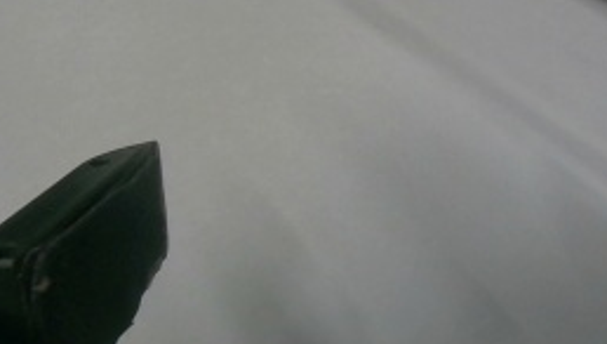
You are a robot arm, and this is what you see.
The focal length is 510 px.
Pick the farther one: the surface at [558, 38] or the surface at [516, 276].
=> The surface at [558, 38].
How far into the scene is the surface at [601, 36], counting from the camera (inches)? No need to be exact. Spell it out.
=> Seven inches.
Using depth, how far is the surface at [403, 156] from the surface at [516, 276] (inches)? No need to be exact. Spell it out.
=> Two inches.
